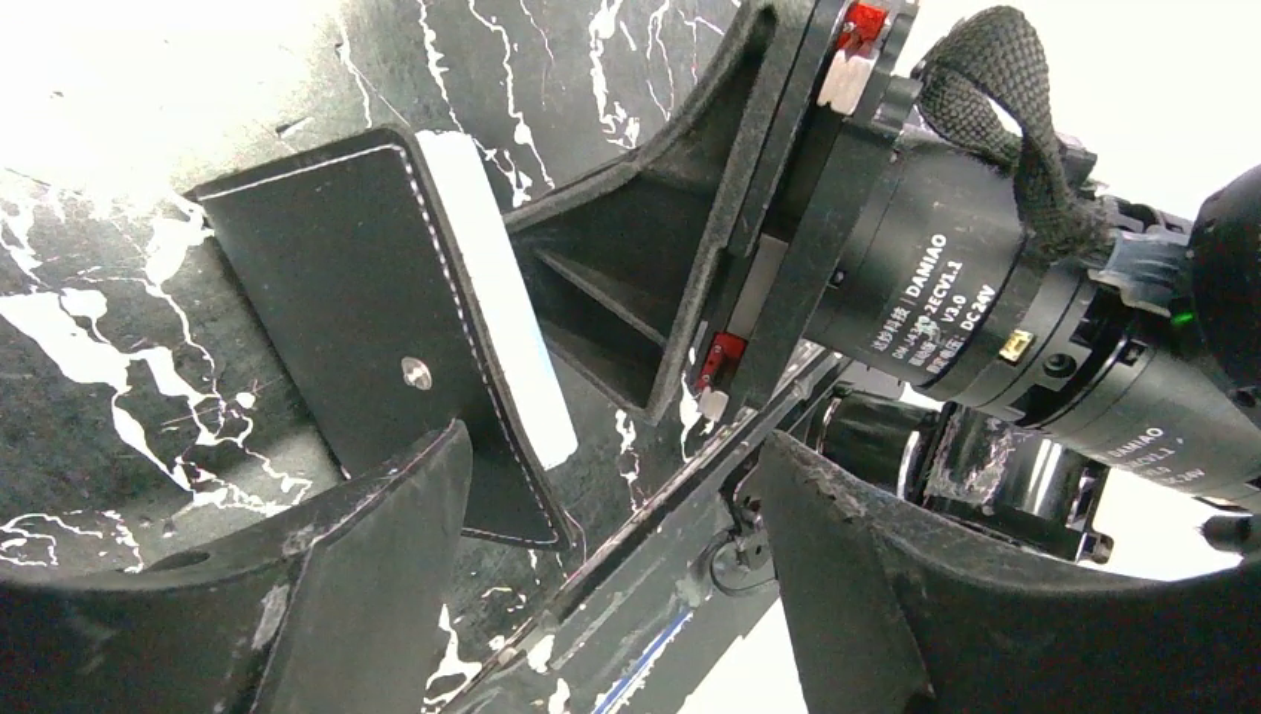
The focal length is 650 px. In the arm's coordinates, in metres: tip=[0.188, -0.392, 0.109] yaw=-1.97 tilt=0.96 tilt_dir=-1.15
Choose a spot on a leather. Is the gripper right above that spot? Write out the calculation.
Leather: at (326, 223)
Where the gripper would land: (417, 370)
Error right in the picture ≈ -0.043 m
Error up in the picture ≈ 0.049 m
Picture right, in the arm's axes = (cos(yaw), sin(yaw)) = (cos(-1.97), sin(-1.97)) = (-0.389, -0.921)
Picture up, in the arm's axes = (-sin(yaw), cos(yaw)) = (0.921, -0.389)
Move = error right × picture right + error up × picture up = -0.043 × (-0.389, -0.921) + 0.049 × (0.921, -0.389) = (0.062, 0.021) m
New position = tip + move = (0.188, -0.392) + (0.062, 0.021) = (0.250, -0.371) m
Length of the move = √(0.062² + 0.021²) = 0.065 m
Lined up (within 0.02 m)? 0.065 ≥ 0.02, so no
